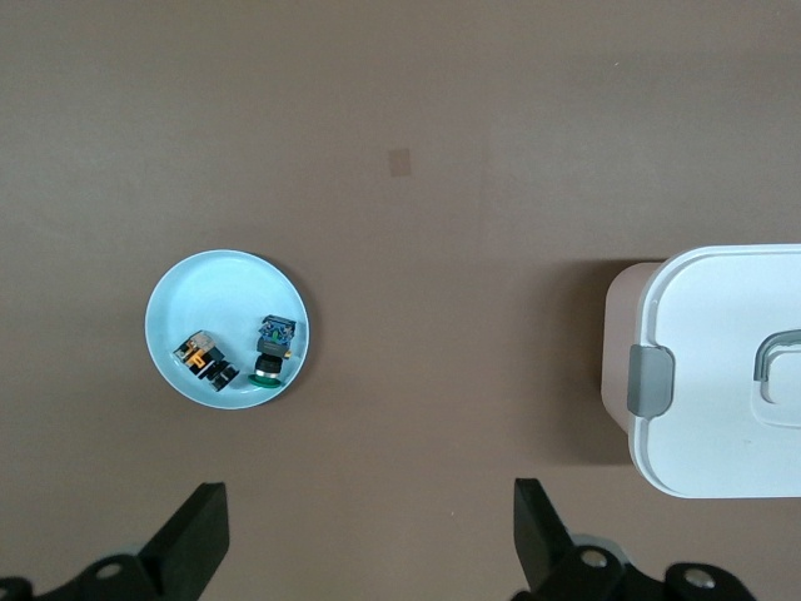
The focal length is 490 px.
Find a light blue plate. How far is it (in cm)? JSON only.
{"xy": [220, 293], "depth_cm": 55.5}
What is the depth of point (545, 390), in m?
0.58
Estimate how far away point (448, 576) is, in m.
0.62
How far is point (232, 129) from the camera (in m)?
0.53
